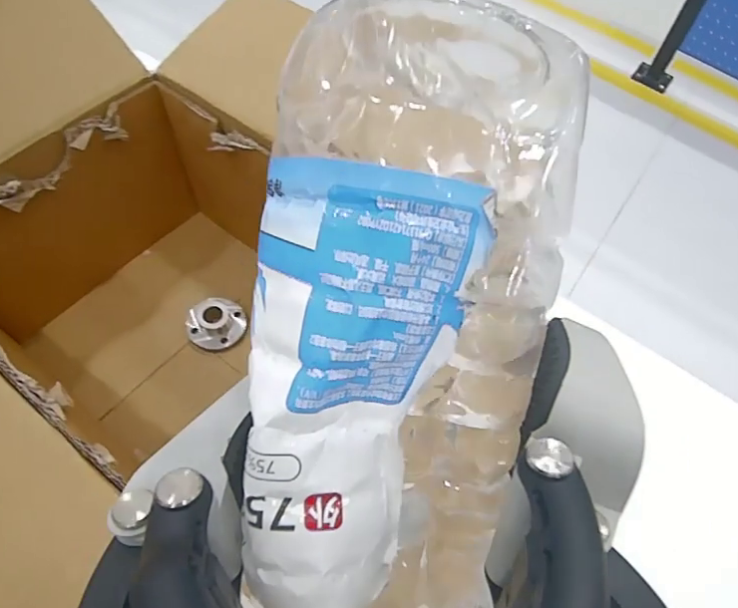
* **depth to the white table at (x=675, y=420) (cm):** 43.3
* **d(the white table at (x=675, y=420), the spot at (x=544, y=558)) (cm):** 45.9
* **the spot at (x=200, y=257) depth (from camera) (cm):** 51.5
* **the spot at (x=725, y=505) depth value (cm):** 39.2
